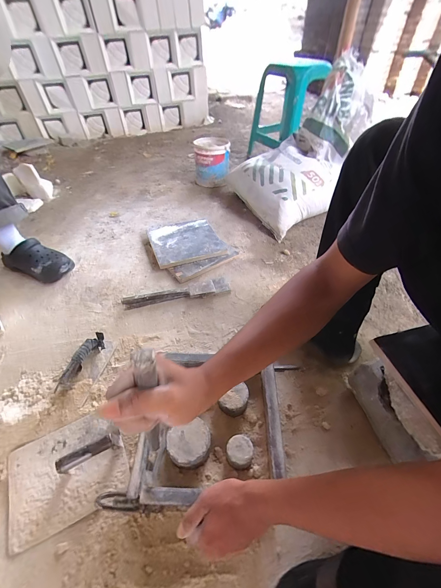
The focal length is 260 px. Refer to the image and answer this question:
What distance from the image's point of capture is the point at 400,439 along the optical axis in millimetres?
485

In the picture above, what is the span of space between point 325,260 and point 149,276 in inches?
24.60

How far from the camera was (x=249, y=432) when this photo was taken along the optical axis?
0.474 meters

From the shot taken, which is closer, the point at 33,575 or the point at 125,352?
the point at 33,575

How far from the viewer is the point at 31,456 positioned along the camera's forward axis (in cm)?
50.5

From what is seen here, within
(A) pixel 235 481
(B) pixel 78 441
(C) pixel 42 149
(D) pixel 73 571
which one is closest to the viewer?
(A) pixel 235 481

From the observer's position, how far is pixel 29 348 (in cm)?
67.2

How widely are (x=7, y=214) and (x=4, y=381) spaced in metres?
0.447

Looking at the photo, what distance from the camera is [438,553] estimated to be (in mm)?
184

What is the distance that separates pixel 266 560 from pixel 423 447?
31.9 cm

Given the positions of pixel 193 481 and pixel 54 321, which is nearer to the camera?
pixel 193 481

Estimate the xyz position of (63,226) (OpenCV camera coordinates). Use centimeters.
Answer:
(-62.3, -26.8, 102.8)

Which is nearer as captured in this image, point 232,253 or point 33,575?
point 33,575

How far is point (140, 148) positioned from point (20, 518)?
1.937 meters

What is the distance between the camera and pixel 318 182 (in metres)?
0.992

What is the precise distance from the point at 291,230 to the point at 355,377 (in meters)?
0.657

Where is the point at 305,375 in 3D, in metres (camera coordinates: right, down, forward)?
(0.209, 0.202, 0.639)

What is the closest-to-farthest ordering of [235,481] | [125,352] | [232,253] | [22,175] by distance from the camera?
[235,481] → [125,352] → [232,253] → [22,175]

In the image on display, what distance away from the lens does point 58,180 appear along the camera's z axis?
129.9 centimetres

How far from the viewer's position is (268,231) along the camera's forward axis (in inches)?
41.09

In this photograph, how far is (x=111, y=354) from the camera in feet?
2.173

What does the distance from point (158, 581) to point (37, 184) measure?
137.8 centimetres

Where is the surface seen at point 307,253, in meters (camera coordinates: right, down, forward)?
(0.323, -0.152, 0.960)
